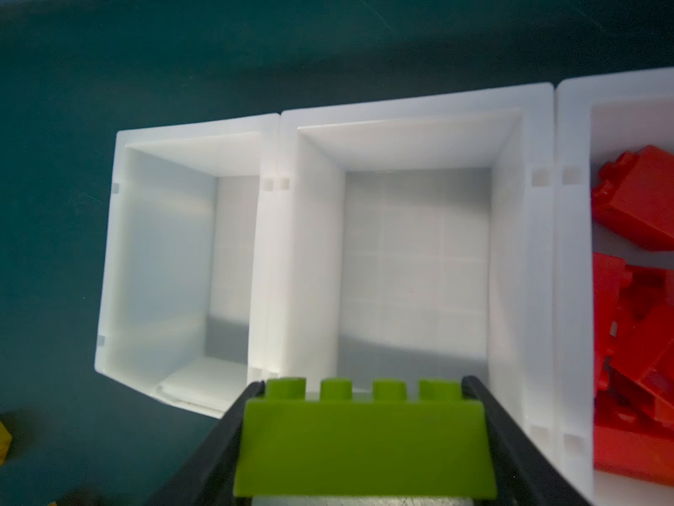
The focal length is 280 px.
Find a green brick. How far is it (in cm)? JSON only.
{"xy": [385, 445], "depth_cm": 7.1}
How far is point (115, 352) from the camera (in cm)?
17.2
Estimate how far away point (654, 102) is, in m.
0.10
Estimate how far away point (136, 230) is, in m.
0.18
